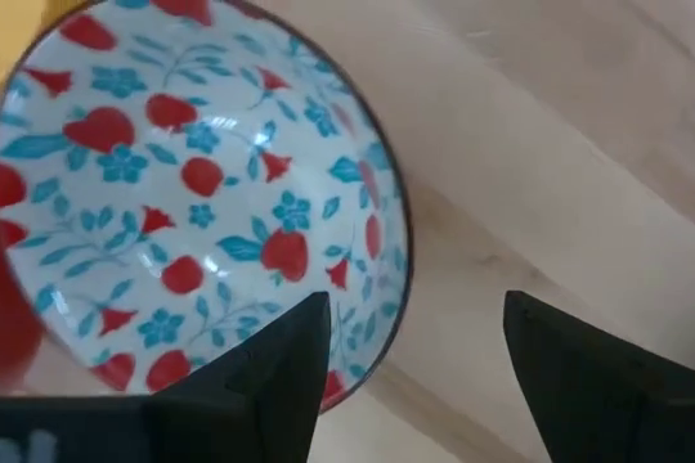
### In terms of the image's left and right, which way does the yellow bowl @ x=5, y=23 go to reach the top floral bowl @ x=200, y=198?
right

### Does the yellow bowl @ x=5, y=23 need to move down or up in the image so that it reaches the top floral bowl @ x=200, y=198?
down

### Is advancing the gripper 10 centimeters enough to take its fingertips past the yellow bowl @ x=5, y=23?
yep

